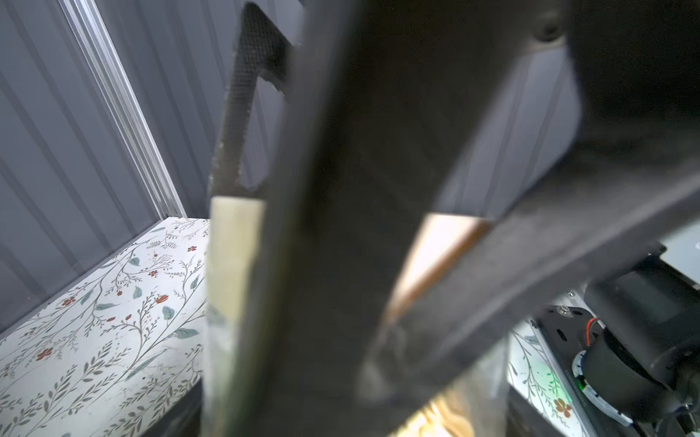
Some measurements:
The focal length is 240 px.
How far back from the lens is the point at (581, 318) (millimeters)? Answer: 320 mm
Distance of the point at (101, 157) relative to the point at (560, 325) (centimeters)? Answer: 80.5 cm
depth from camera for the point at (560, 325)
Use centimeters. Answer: 31.4 cm
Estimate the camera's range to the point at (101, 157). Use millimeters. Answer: 475 mm
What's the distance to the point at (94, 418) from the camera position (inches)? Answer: 9.9 in
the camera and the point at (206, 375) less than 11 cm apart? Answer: yes
